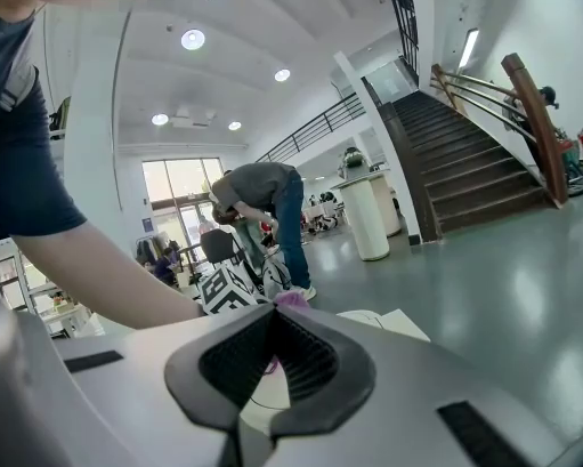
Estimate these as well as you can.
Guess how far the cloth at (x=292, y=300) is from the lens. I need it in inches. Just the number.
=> 14.2
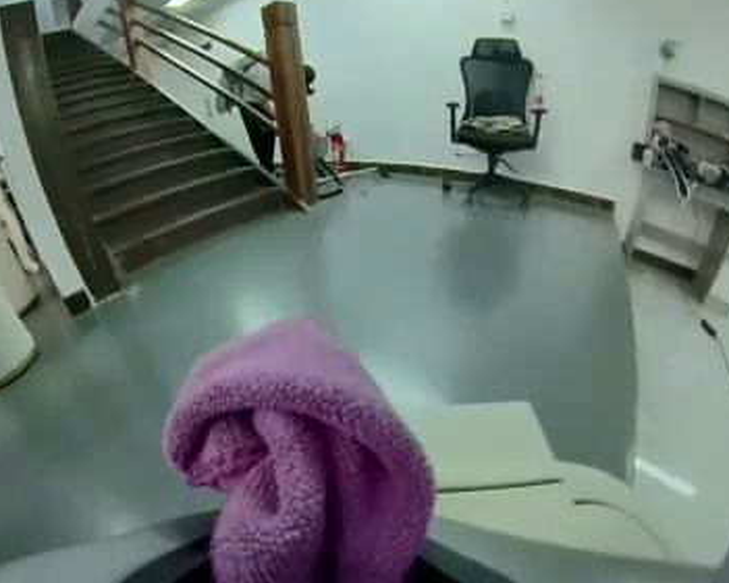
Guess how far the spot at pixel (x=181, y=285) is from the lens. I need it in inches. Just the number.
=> 46.2
